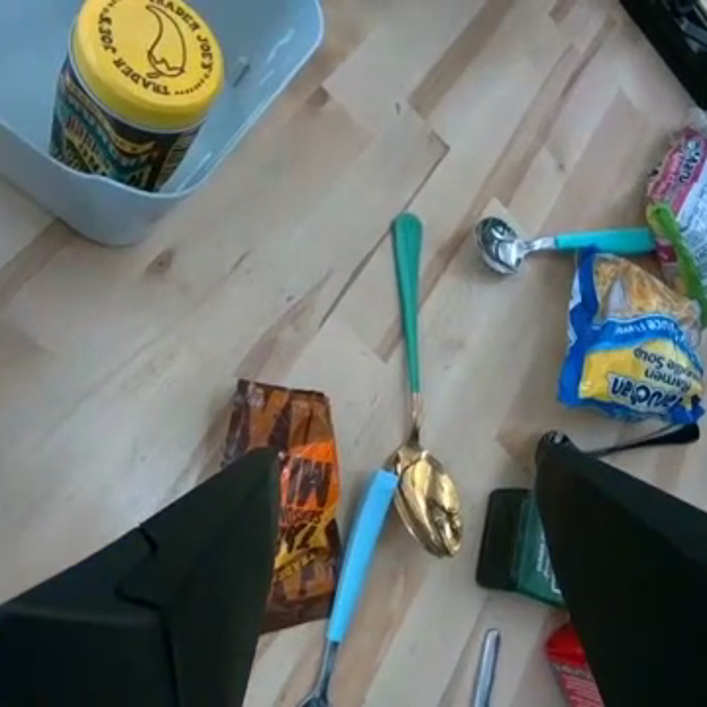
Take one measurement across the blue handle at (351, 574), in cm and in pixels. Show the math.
Actual span ≈ 8.8 cm
Opposite edges: (330, 638), (386, 469)
Span in the image = √((386 − 330)² + (638 − 469)²) = 178 px
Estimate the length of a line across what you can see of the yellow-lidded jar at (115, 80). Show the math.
Actual span ≈ 4.9 cm
Opposite edges: (63, 65), (208, 109)
Span in the image = √((208 − 63)² + (109 − 65)²) = 152 px
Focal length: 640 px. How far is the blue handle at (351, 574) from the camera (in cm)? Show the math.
Distance = focal length × actual span ÷ span in the image = 640 × 8.8 ÷ 178 = 31.6 cm
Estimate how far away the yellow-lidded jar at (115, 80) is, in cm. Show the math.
Distance = focal length × actual span ÷ span in the image = 640 × 4.9 ÷ 152 = 20.6 cm
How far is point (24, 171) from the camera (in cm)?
26.2
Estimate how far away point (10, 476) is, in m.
0.264
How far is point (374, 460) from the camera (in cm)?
35.2
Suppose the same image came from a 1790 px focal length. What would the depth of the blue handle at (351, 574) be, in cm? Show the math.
Distance = focal length × actual span ÷ span in the image = 1790 × 8.8 ÷ 178 = 88.5 cm
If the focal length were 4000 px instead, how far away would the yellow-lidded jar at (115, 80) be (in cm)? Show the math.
Distance = focal length × actual span ÷ span in the image = 4000 × 4.9 ÷ 152 = 128.9 cm
